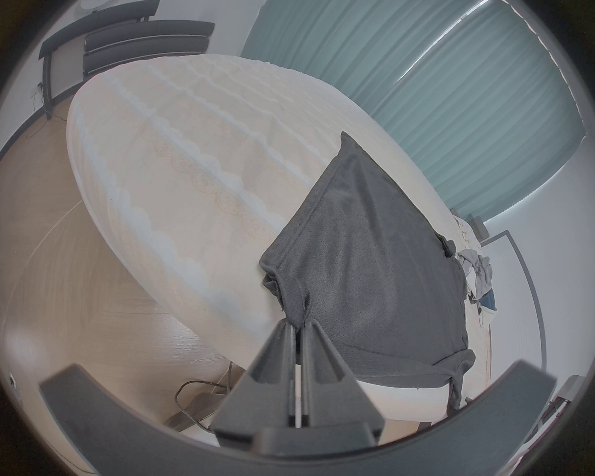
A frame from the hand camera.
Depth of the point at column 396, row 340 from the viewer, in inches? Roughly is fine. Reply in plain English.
The point at column 396, row 340 lies at roughly 6 inches from the camera.
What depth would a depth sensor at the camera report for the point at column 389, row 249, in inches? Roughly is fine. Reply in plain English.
In camera coordinates, the point at column 389, row 249 has a depth of 8 inches.
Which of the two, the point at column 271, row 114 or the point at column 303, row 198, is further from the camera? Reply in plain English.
Of the point at column 271, row 114 and the point at column 303, row 198, the more remote from the camera is the point at column 271, row 114.
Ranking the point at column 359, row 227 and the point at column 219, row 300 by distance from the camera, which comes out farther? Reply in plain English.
Looking at the point at column 359, row 227 and the point at column 219, row 300, the one further back is the point at column 359, row 227.
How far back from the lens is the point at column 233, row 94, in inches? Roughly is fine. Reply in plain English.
The z-distance from the camera to the point at column 233, row 94 is 8 inches.
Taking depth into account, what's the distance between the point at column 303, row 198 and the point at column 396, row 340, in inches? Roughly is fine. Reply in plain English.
The point at column 303, row 198 and the point at column 396, row 340 are 8 inches apart.
